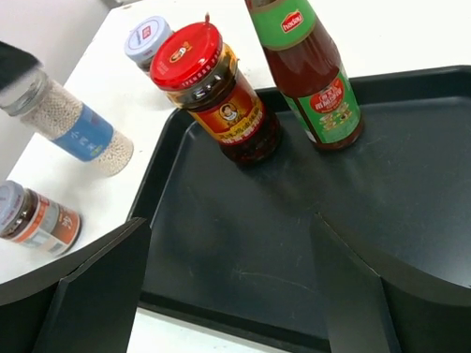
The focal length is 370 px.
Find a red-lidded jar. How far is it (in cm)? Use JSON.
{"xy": [195, 69], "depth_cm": 27.2}
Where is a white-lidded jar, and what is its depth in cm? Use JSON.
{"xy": [18, 214], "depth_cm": 39.5}
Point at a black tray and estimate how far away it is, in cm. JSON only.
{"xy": [425, 184], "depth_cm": 28.7}
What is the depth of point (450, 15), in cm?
35.1
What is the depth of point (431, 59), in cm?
33.8
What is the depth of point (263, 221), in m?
0.341
